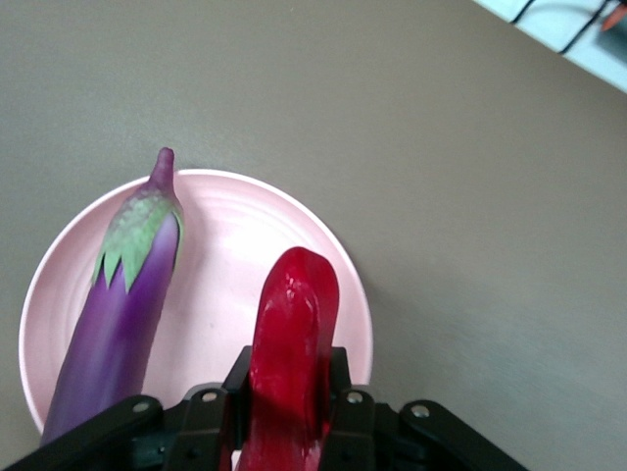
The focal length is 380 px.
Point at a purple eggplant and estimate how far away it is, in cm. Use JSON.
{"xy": [122, 304], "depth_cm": 18.0}
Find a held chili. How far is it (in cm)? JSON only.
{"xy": [289, 334], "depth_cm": 12.4}
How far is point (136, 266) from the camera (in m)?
0.18
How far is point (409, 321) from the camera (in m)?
0.24
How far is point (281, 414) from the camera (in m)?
0.12
